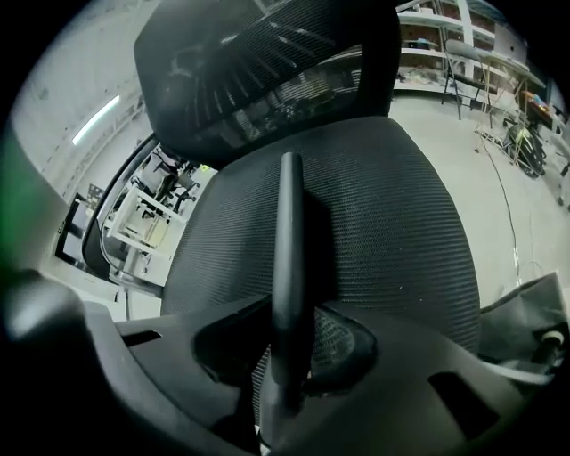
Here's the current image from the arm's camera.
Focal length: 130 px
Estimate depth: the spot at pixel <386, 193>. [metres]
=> 0.12 m from the camera.
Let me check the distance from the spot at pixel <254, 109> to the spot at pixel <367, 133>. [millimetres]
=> Somewhere around 200 mm.
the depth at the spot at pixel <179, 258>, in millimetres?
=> Maybe 250 mm.
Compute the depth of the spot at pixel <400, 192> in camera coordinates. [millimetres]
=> Close to 109 mm.
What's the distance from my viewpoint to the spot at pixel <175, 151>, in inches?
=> Around 10 in.
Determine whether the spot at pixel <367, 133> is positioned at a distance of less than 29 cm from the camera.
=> Yes.
